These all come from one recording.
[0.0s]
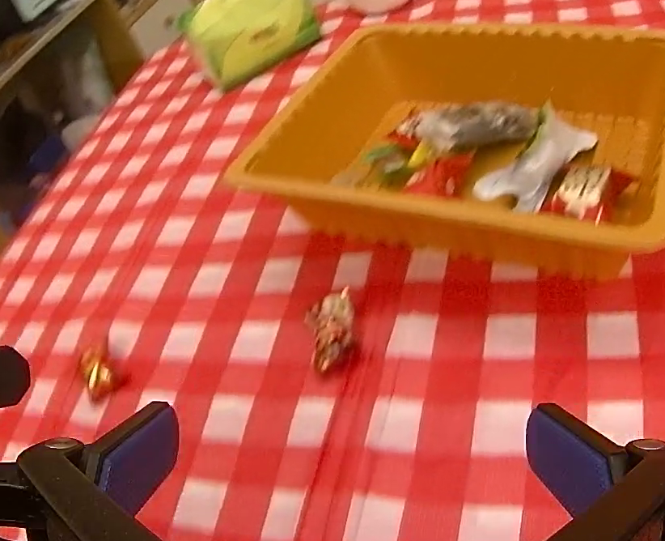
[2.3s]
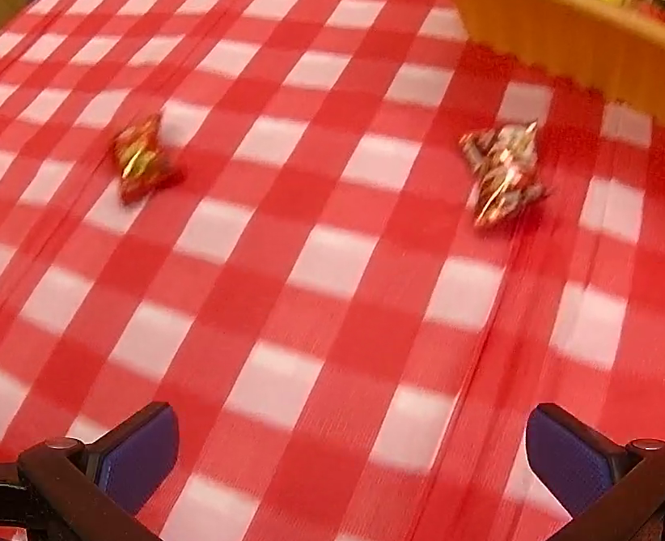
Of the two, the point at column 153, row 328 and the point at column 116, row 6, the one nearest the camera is the point at column 153, row 328.
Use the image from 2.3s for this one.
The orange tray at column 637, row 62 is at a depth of 23 cm.
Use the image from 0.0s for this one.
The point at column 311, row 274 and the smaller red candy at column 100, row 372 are 16 cm apart.
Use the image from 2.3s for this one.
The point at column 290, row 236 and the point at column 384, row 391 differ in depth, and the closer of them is the point at column 384, row 391.
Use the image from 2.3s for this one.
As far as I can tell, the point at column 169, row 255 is 26 cm from the camera.
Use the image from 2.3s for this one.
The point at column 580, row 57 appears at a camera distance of 25 cm.
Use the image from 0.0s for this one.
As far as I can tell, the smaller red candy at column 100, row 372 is 38 cm from the camera.
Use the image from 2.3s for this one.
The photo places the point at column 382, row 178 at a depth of 26 cm.
